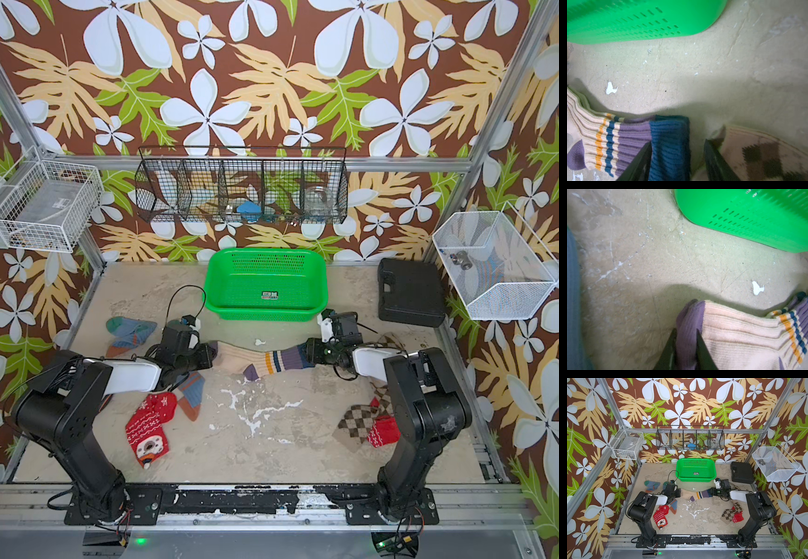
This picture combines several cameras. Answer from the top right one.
does the gripper's pointing line pass within 0.02 m of the navy cuff seen at [668, 141]
yes
Report the distance the navy cuff seen at [668, 141] lies ahead of the fingertips along the gripper's heading. Use meters.
0.007 m
